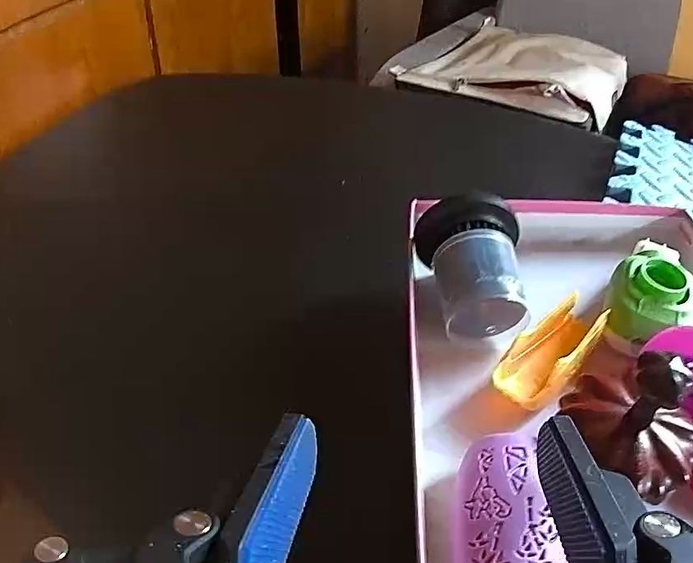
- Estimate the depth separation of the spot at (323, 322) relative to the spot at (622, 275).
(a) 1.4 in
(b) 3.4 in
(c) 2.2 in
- (c) 2.2 in
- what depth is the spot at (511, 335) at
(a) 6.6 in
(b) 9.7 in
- (b) 9.7 in
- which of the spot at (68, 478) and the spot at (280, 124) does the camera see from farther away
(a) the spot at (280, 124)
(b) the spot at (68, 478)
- (a) the spot at (280, 124)
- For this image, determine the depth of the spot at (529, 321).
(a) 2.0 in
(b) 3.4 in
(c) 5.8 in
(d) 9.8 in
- (d) 9.8 in
